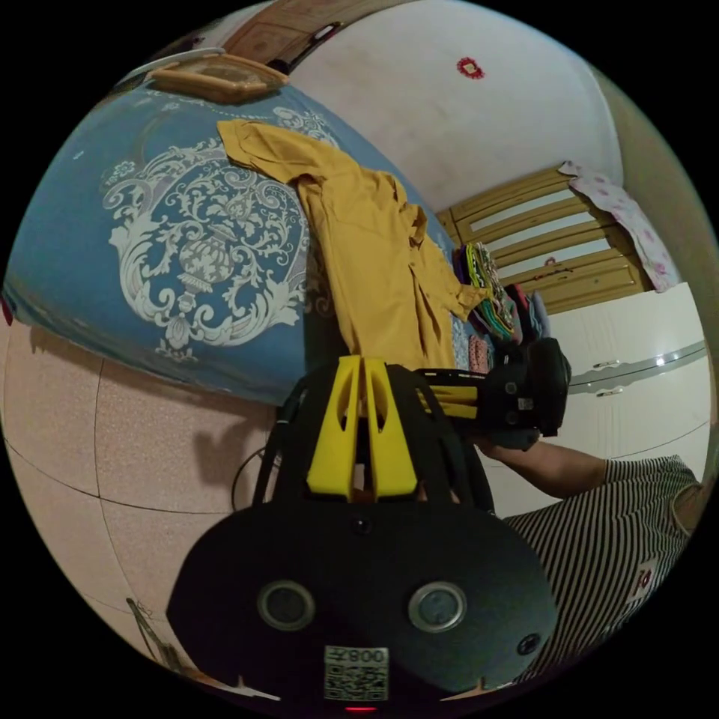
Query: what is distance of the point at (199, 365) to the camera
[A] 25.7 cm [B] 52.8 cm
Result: [A]
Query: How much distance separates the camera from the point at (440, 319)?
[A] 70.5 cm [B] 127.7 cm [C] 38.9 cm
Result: [A]
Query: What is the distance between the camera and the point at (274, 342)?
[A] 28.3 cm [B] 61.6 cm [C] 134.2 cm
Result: [A]
